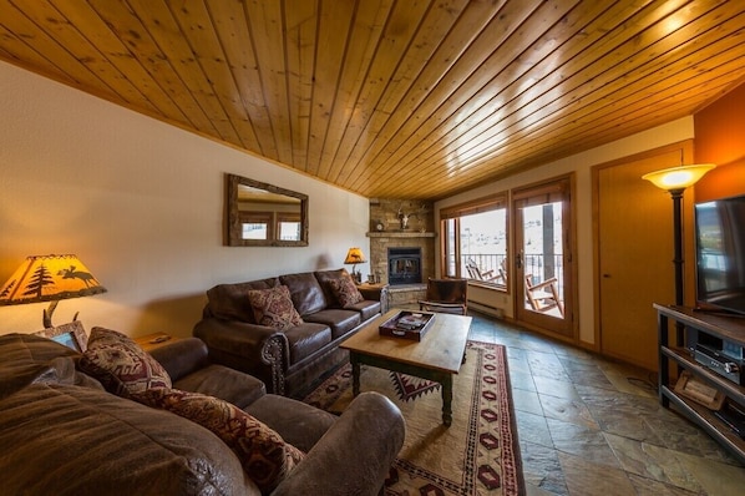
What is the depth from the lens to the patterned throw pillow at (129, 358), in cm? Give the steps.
Opposite edges: (91, 328), (171, 388)
True size parallel to the image plane ≈ 39.5 cm
Apparent size = √((171 - 91)² + (388 - 328)²) = 100 px
Focal length ≈ 260 px
Distance = focal length × true size / apparent size = 260 × 39.5 / 100 = 102.7 cm
